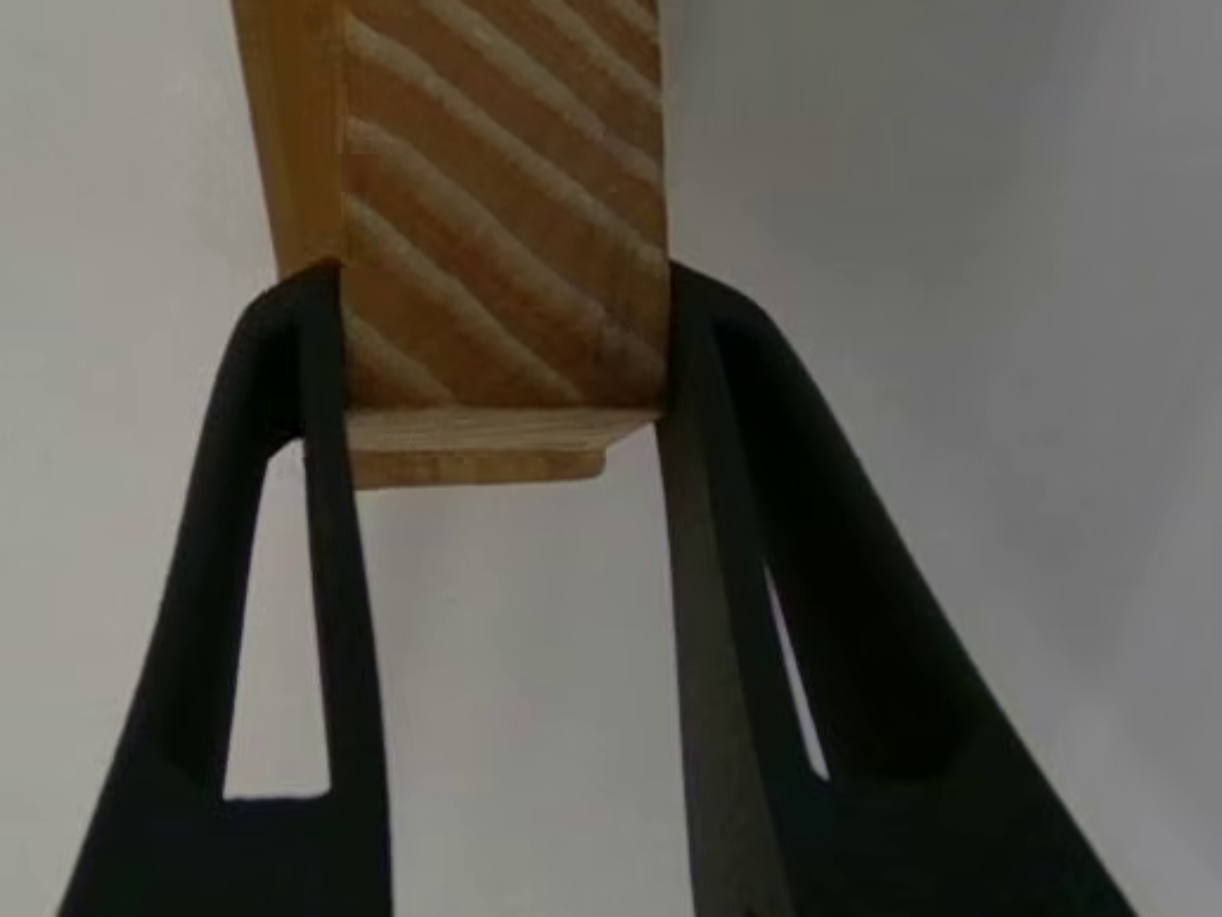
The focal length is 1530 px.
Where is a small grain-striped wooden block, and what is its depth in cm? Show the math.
Location: (500, 81)
Opposite edges: (339, 217), (664, 217)
Size in the image = 664 - 339 = 325 px
Actual size ≈ 2.4 cm
Distance from the camera = focal length * actual size / size in the image = 1530 * 2.4 / 325 = 11.3 cm
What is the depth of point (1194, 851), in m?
0.225
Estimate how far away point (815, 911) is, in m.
0.073
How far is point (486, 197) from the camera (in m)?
0.111
